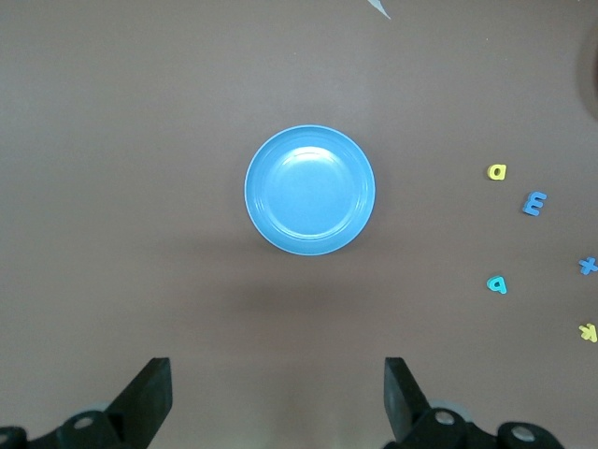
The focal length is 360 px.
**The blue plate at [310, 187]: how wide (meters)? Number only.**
0.196

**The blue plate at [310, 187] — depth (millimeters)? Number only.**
566

